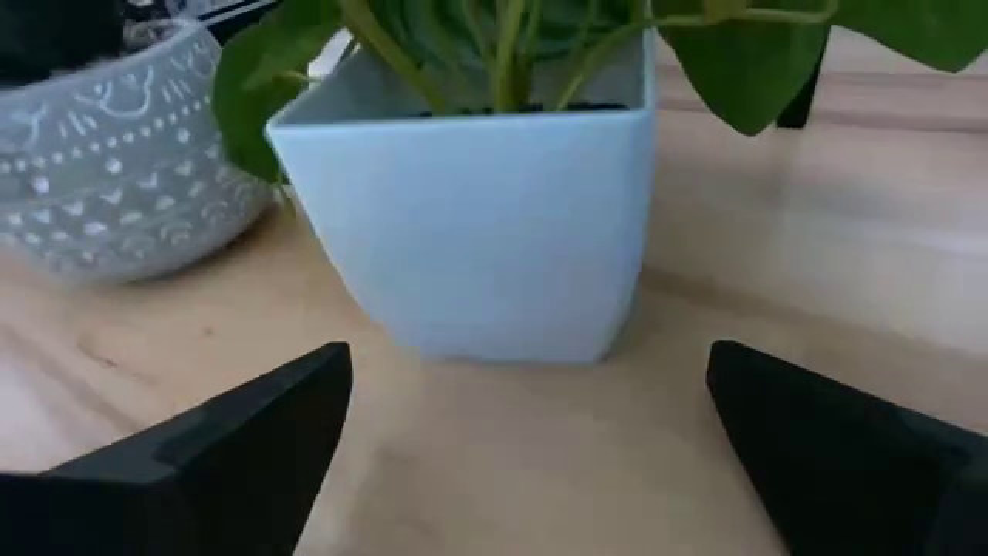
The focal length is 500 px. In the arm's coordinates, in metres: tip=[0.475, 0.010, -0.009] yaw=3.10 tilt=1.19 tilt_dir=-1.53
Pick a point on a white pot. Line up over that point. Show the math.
White pot: at (470, 216)
Where the gripper would land: (548, 398)
Gap right in the picture ≈ -0.008 m
Gap up in the picture ≈ 0.011 m
Picture right, in the arm's axes = (cos(yaw), sin(yaw)) = (cos(3.10), sin(3.10)) = (-0.999, 0.042)
Picture up, in the arm's axes = (-sin(yaw), cos(yaw)) = (-0.042, -0.999)
Move = gap right * picture right + gap up * picture up = -0.008 * (-0.999, 0.042) + 0.011 * (-0.042, -0.999) = (0.008, -0.011) m
New position = tip + move = (0.475, 0.010) + (0.008, -0.011) = (0.483, -0.001) m
Length of the move = sqrt(0.008^2 + (-0.011)^2) = 0.014 m
Lined up before moving (within 0.02 m)? 0.014 < 0.02, so yes
